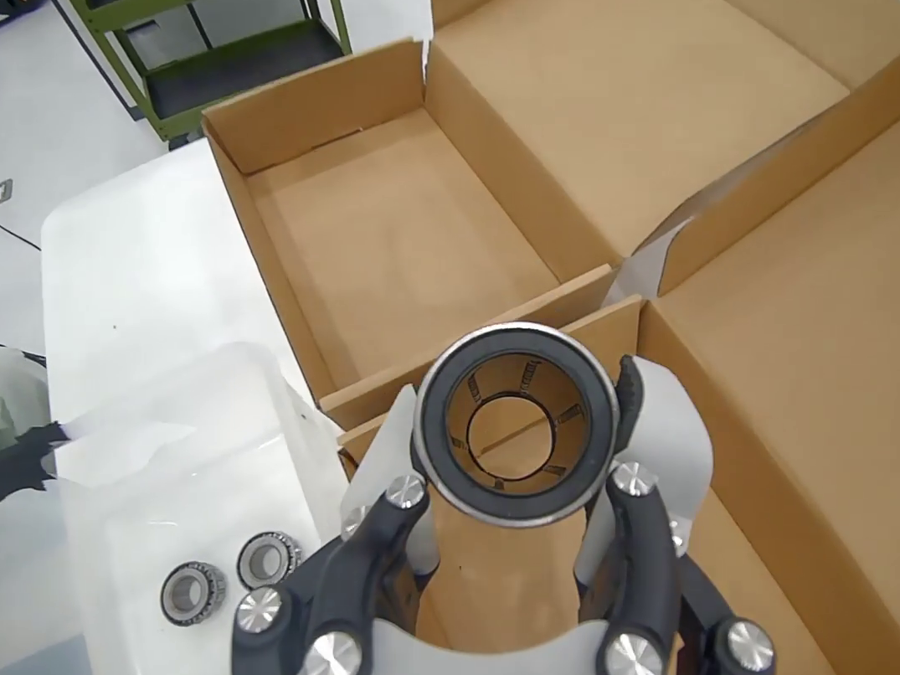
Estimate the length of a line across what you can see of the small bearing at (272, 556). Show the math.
Real span ≈ 4.0 cm
Edges: (237, 568), (300, 547)
Apparent span = √((300 − 237)² + (568 − 547)²) = 66 px
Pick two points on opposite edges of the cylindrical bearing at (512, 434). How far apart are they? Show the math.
Real span ≈ 4.9 cm
Edges: (493, 524), (537, 324)
Apparent span = √((537 − 493)² + (524 − 324)²) = 205 px
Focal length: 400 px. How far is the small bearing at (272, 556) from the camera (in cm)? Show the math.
Distance = focal length × real span ÷ apparent span = 400 × 4.0 ÷ 66 = 24.2 cm
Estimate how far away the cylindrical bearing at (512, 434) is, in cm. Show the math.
Distance = focal length × real span ÷ apparent span = 400 × 4.9 ÷ 205 = 9.6 cm
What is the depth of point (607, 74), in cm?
29.6
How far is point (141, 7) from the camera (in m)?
0.859
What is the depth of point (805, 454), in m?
0.197
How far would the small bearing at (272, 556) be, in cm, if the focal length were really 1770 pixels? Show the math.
Distance = focal length × real span ÷ apparent span = 1770 × 4.0 ÷ 66 = 107.3 cm
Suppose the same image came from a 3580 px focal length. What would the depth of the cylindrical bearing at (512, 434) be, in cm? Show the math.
Distance = focal length × real span ÷ apparent span = 3580 × 4.9 ÷ 205 = 85.6 cm
